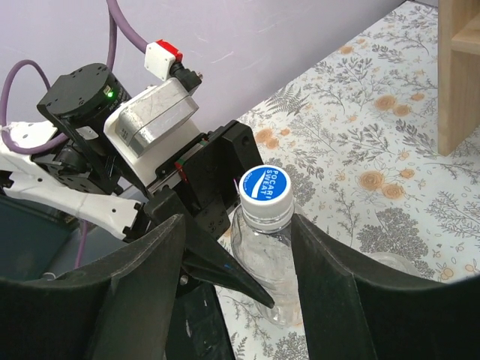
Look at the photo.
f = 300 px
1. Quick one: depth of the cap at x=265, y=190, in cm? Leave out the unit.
16.0
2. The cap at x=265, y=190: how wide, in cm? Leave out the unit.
2.8
